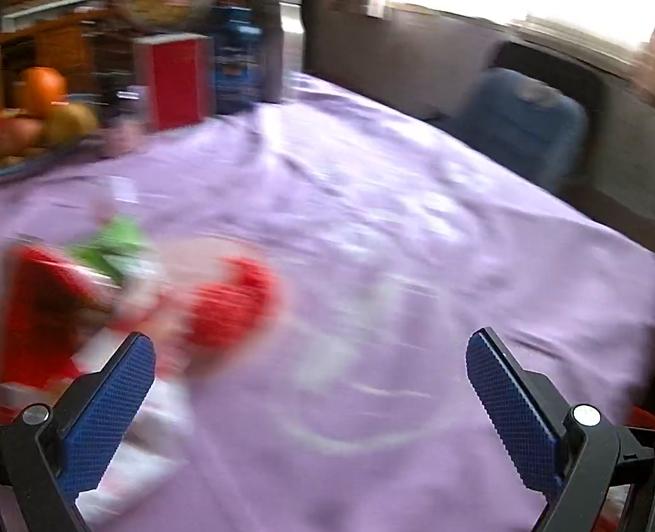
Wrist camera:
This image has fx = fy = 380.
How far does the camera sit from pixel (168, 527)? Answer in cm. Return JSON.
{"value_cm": 15.2}
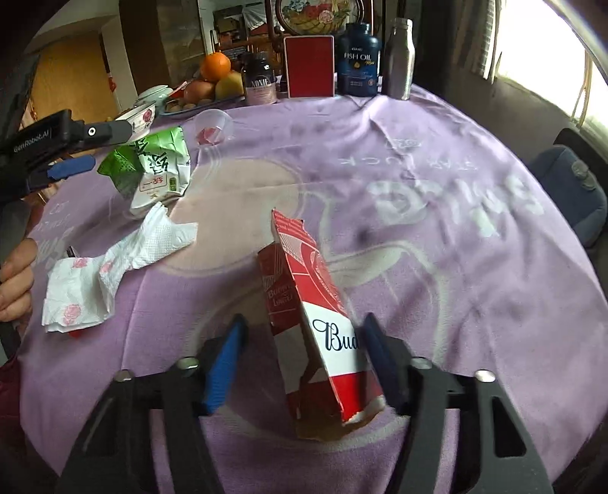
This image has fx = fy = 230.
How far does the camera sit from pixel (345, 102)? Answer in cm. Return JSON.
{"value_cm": 36.9}
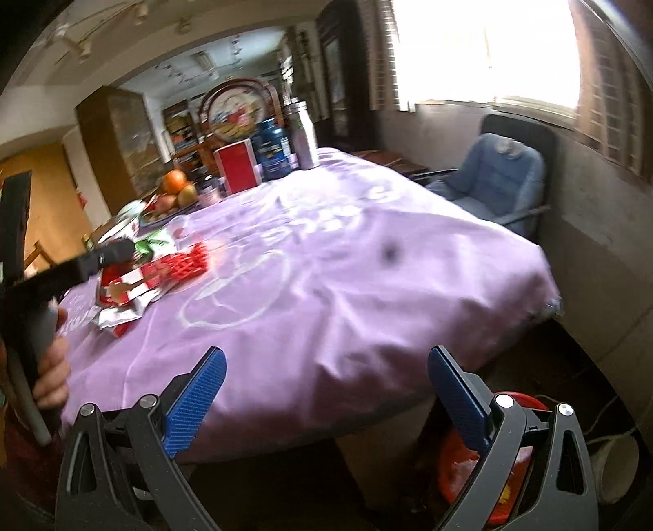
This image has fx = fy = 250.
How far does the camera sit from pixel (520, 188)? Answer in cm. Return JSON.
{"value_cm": 65.3}
